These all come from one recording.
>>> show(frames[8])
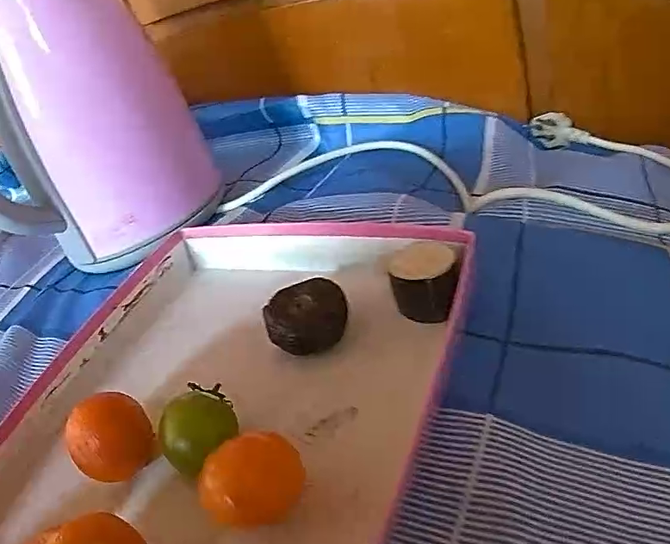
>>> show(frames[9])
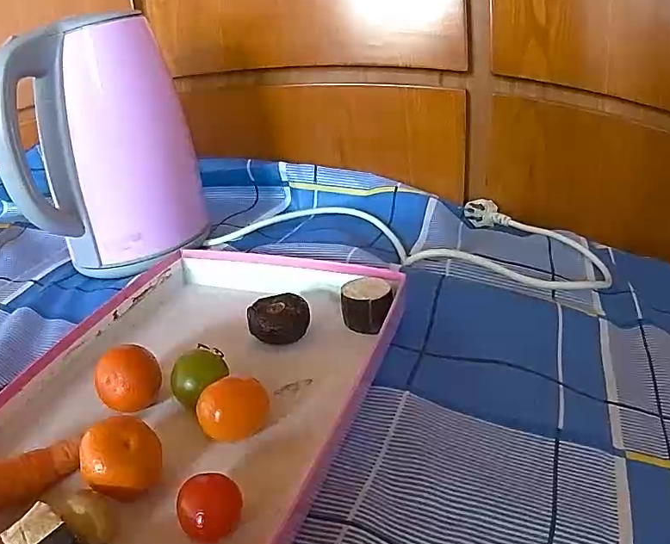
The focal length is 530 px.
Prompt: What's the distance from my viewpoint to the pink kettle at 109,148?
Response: Roughly 41.3 cm.

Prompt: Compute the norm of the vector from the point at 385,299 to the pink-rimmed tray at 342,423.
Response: Roughly 11.8 cm.

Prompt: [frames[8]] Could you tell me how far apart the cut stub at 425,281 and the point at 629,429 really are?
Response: Roughly 11.2 cm.

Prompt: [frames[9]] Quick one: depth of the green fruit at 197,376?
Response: Roughly 27.1 cm.

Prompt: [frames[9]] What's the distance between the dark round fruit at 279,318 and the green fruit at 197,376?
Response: Roughly 7.8 cm.

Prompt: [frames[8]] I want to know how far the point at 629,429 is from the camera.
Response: Roughly 19.3 cm.

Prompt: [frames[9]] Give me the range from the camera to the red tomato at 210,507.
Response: Roughly 19.8 cm.

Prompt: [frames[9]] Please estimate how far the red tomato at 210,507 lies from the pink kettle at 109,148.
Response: Roughly 32.8 cm.

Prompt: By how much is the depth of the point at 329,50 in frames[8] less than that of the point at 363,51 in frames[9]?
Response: 7.1 cm.

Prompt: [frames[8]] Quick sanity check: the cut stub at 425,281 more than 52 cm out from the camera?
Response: No.

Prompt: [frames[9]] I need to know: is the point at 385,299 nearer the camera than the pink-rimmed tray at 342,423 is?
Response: No.

